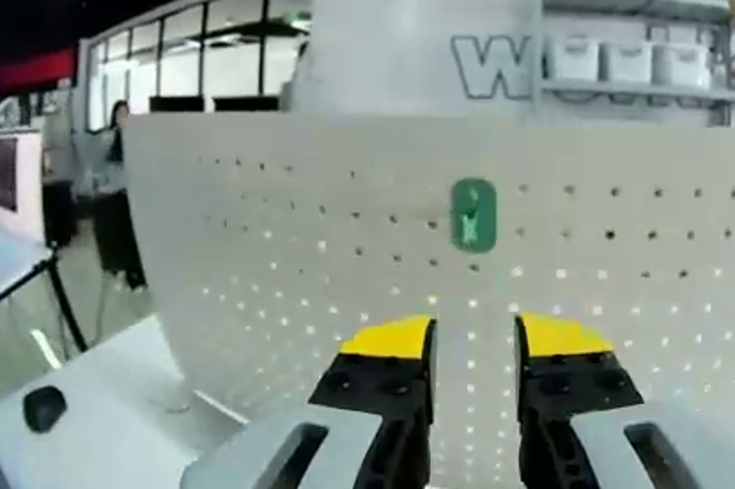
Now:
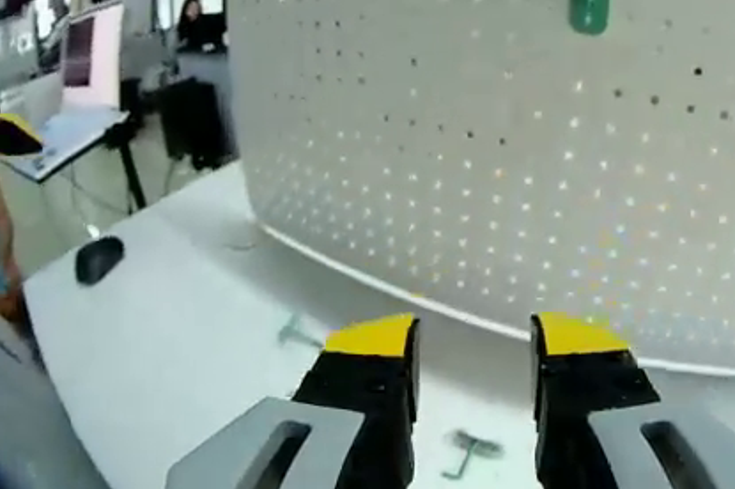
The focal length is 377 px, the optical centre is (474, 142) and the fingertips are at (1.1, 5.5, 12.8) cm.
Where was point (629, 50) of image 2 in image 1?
[524, 264]
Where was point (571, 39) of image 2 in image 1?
[459, 256]
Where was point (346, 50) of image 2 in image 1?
[247, 252]
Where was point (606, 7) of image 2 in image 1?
[493, 225]
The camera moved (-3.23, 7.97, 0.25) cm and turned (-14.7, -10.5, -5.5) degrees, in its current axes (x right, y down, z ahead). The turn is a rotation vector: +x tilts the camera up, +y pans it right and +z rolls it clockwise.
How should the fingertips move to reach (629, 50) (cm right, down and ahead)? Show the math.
Same point in image 1: (524, 264)
Lens distortion: too large to triangulate
Estimated depth: about 22.3 cm
Right of the camera: about 10.0 cm
Down from the camera: about -5.9 cm
From the fingertips = (right, down, depth) - fingertips = (10.0, -5.9, 22.3) - (1.1, 5.5, 12.8) = (8.9, -11.4, 9.5) cm
Between the fingers? no
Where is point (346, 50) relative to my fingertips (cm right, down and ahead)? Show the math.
Same point in image 1: (247, 252)
Lens distortion: too large to triangulate
Estimated depth: about 30.4 cm
Right of the camera: about -11.0 cm
Down from the camera: about -7.9 cm
From the fingertips = (right, down, depth) - fingertips = (-11.0, -7.9, 30.4) - (1.1, 5.5, 12.8) = (-12.1, -13.4, 17.6) cm
Between the fingers? no
